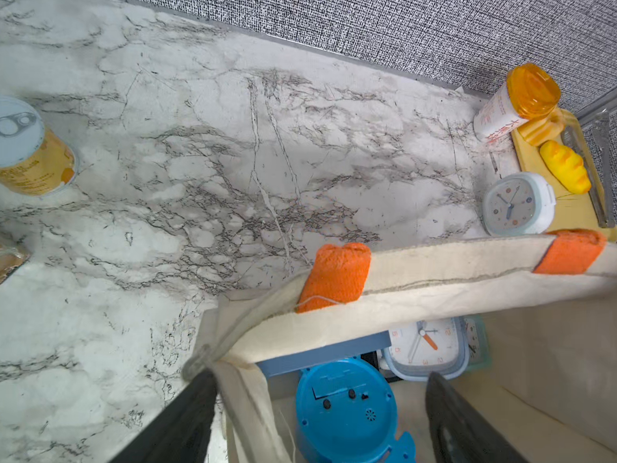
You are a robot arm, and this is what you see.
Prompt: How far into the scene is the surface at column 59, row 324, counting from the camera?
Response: 28.2 centimeters.

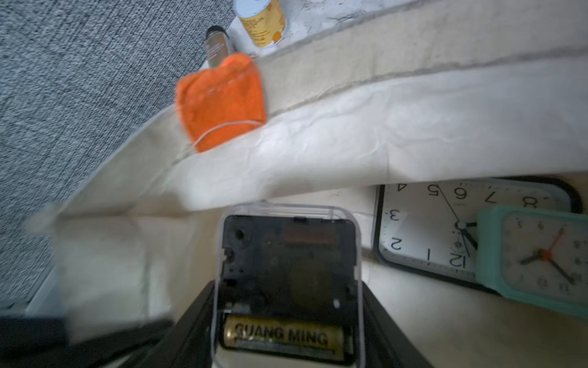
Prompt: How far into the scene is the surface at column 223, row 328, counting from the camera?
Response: 7.2 centimeters.

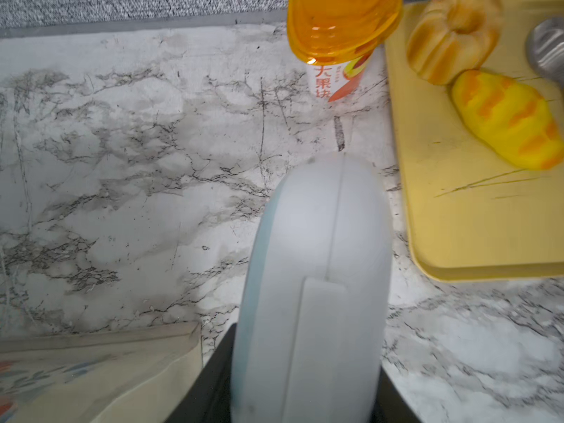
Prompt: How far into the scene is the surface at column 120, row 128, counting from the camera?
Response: 33.0 centimeters.

